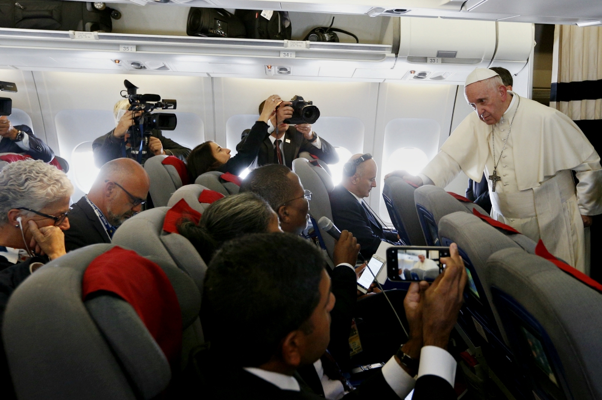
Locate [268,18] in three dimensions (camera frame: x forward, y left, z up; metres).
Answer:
(4.48, 0.36, 2.01)

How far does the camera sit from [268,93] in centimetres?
603

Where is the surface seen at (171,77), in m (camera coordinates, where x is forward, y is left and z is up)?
(5.91, 1.90, 1.79)

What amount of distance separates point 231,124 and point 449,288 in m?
5.35

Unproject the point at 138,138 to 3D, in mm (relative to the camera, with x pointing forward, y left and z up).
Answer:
(3699, 1489, 561)

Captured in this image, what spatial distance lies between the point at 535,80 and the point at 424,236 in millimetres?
2652

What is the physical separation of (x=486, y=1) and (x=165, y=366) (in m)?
1.97

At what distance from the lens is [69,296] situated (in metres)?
0.74

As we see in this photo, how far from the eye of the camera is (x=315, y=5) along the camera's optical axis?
7.18 ft

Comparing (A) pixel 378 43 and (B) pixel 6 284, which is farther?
(A) pixel 378 43

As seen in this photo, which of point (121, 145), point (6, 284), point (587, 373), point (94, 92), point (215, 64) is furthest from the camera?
point (94, 92)

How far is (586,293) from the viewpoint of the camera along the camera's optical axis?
85 centimetres

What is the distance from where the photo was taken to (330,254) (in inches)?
117

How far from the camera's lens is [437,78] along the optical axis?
17.6 ft

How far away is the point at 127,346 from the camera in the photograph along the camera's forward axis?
782 mm

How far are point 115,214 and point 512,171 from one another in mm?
2632

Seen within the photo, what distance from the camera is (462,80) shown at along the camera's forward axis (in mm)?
5441

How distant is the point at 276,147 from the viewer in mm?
4504

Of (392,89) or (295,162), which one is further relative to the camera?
(392,89)

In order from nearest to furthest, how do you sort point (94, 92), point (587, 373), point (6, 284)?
point (587, 373), point (6, 284), point (94, 92)

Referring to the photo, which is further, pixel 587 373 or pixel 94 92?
pixel 94 92

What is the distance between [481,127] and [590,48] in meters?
0.98

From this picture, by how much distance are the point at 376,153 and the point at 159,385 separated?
18.9ft
